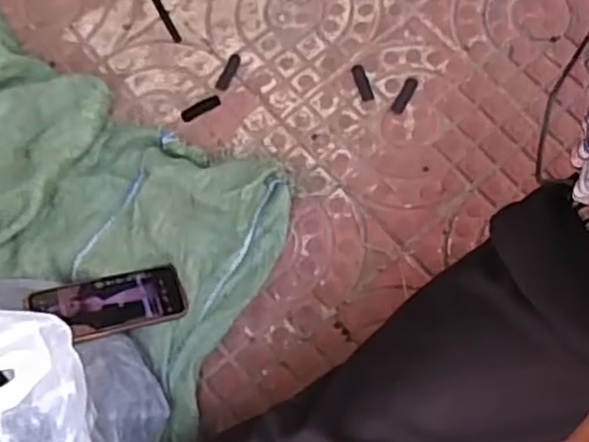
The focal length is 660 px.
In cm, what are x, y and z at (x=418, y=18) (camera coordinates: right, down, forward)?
(17.9, -28.9, 95.8)

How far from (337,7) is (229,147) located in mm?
263

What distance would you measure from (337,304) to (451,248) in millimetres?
162

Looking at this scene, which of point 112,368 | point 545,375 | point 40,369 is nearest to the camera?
point 545,375

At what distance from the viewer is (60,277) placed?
906mm

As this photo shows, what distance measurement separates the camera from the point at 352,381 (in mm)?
510

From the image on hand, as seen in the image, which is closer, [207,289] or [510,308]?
[510,308]

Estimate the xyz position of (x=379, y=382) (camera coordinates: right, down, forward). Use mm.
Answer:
(65, 123, 500)

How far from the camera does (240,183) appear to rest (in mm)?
883

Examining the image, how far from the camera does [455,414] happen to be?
0.487 m

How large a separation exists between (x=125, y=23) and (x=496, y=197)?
59.7 centimetres

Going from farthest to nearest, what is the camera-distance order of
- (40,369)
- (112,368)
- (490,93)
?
(490,93) > (112,368) > (40,369)

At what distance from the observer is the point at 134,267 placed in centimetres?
90.8

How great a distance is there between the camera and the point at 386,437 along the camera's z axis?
505 millimetres

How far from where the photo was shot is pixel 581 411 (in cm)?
46.7

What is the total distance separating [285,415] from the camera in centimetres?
56.2

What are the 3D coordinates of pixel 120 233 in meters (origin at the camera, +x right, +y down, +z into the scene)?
(-0.216, 0.019, 0.935)

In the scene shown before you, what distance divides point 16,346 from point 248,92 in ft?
1.480

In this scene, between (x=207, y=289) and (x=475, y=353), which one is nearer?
(x=475, y=353)

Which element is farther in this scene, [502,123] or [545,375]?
[502,123]

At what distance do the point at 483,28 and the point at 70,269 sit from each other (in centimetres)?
63.5

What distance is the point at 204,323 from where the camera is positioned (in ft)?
2.808

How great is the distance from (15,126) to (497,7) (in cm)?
68.1
